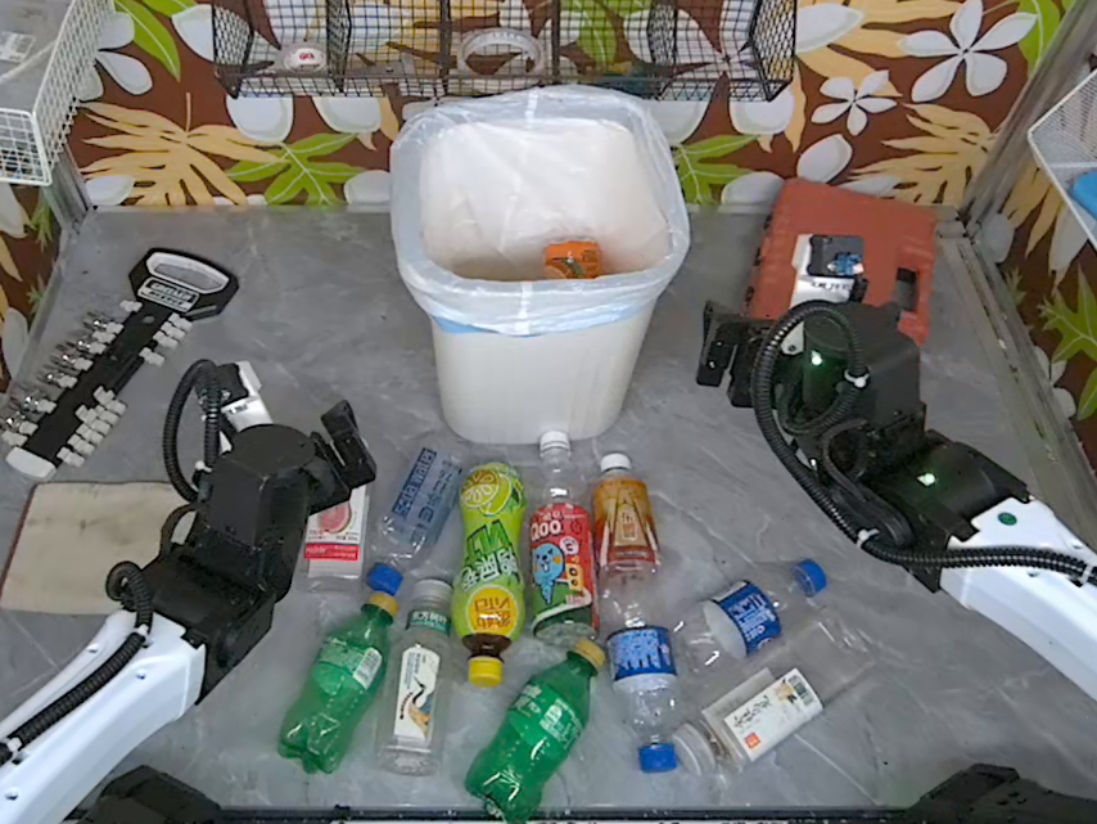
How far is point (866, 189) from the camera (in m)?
1.229
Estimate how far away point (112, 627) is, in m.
0.565
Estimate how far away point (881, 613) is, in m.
0.899
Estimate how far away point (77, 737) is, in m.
0.498
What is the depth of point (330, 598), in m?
0.905
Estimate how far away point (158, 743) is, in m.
0.829
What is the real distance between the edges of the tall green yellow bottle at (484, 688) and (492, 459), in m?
0.208
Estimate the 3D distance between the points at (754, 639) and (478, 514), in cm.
27.2
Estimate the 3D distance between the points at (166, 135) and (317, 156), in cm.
18.7
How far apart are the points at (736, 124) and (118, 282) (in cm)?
78.2
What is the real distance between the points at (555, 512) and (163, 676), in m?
0.433
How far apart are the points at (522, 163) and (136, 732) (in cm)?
60.9
